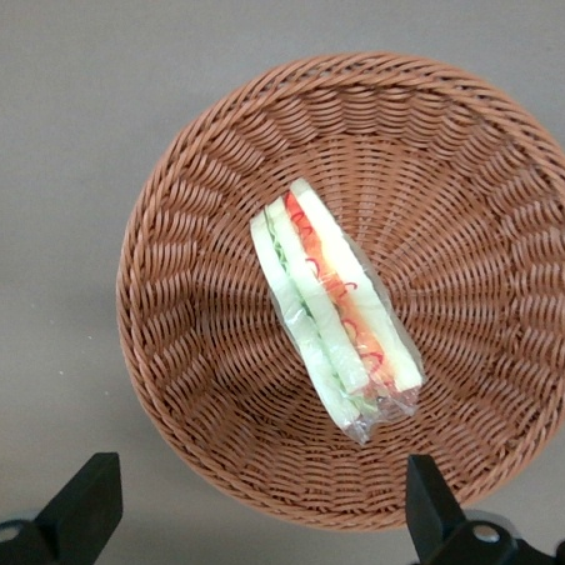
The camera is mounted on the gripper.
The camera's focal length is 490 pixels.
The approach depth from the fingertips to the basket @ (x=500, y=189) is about 0.16 meters.
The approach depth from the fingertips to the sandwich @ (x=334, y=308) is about 0.09 meters.
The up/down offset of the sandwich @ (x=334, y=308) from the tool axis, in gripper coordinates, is 0.04 meters up.
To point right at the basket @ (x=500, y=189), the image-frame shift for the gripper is up.
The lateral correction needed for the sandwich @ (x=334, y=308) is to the right.
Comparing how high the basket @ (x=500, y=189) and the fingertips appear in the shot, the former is higher.
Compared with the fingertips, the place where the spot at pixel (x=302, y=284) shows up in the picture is higher.
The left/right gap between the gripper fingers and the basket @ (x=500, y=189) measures 0.14 meters to the right.
